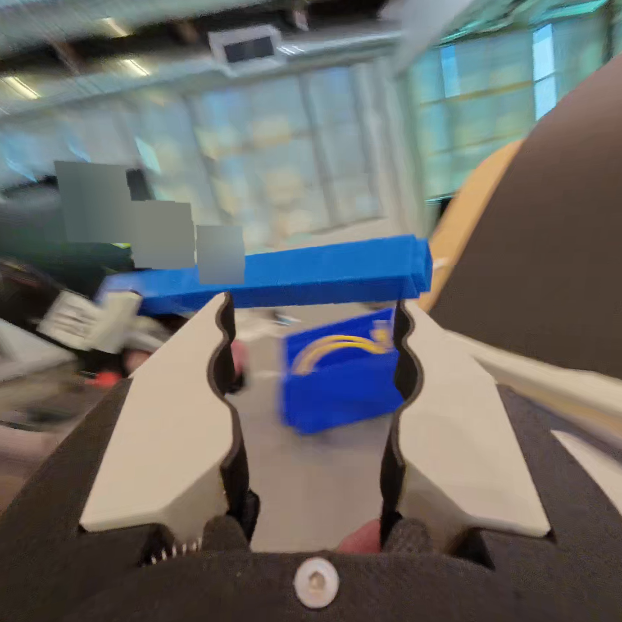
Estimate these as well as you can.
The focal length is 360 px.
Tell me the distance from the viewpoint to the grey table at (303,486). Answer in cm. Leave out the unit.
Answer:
42.9
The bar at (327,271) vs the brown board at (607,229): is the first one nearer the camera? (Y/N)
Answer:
Y
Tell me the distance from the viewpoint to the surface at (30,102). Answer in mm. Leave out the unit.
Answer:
3858
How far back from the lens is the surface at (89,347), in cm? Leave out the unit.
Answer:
23.9
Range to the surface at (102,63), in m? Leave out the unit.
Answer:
4.216
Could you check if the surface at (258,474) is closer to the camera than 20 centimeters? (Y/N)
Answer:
N
